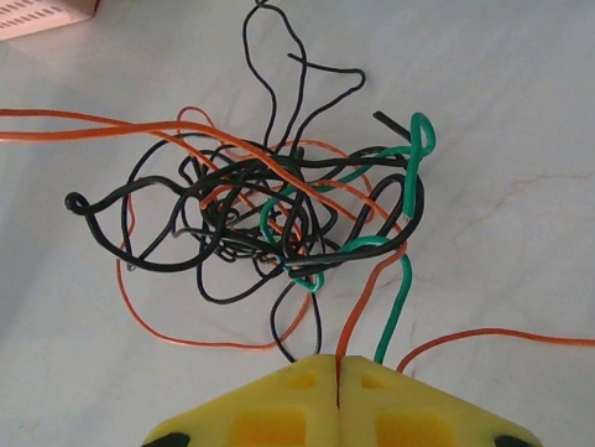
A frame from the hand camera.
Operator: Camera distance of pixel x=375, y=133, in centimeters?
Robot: 20.3 centimeters
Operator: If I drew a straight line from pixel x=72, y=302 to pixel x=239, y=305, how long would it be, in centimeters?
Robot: 15.0 centimeters
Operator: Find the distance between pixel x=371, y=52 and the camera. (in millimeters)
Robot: 212 millimeters
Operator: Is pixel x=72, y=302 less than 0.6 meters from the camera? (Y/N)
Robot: Y
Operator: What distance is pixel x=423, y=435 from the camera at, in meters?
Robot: 0.073 meters
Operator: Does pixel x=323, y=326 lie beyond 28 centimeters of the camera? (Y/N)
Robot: N
